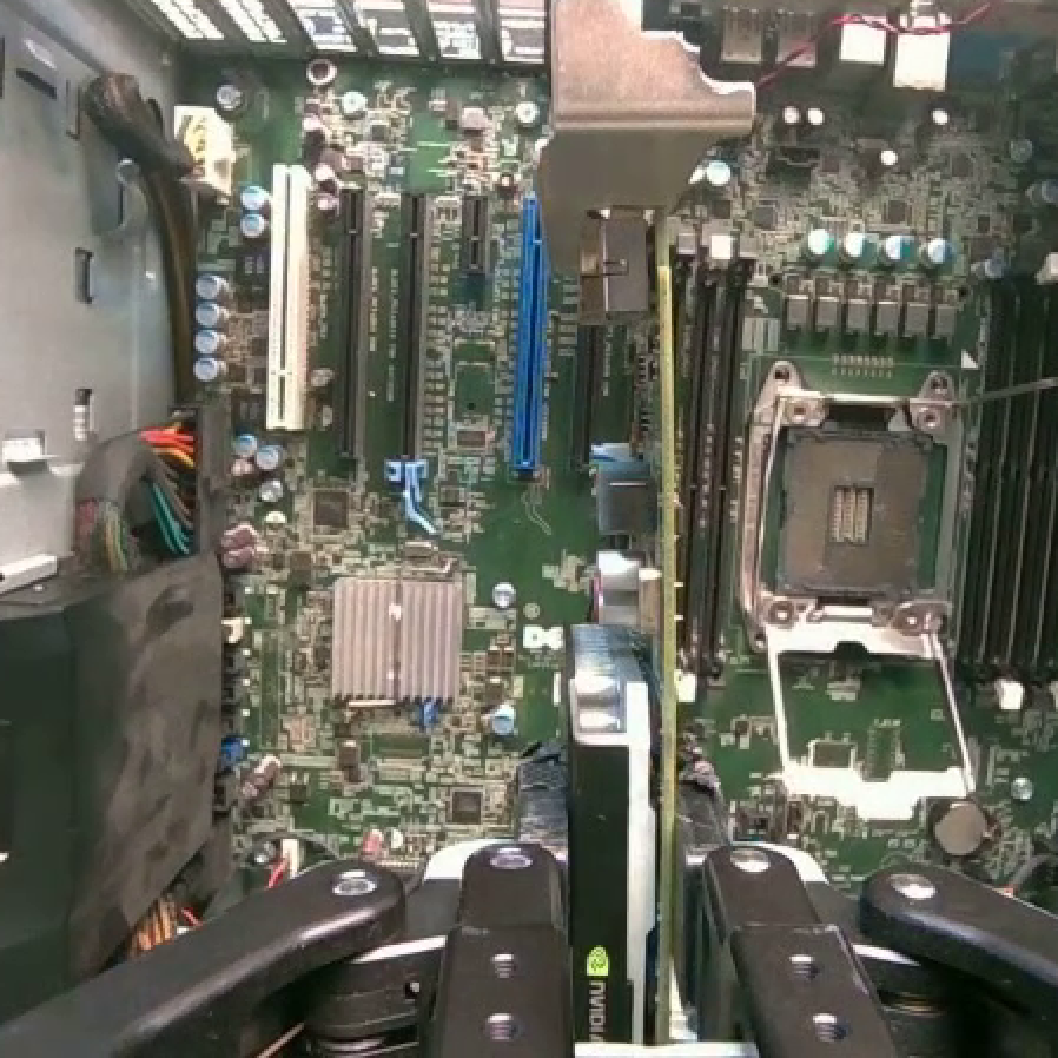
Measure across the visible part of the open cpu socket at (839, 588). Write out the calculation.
Real size ≈ 7.5 cm
Edge pixels: (740, 590), (948, 587)
Size in the image = sqrt((948 - 740)^2 + (590 - 587)^2) = 208 px
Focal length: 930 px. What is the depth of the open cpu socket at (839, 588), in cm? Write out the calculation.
Depth = focal length * real size / size in the image = 930 * 7.5 / 208 = 33.5 cm
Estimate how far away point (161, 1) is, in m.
0.266
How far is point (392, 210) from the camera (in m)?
0.315
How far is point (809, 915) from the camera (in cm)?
9.5
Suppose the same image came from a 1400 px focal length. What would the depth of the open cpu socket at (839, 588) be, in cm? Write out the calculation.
Depth = focal length * real size / size in the image = 1400 * 7.5 / 208 = 50.5 cm
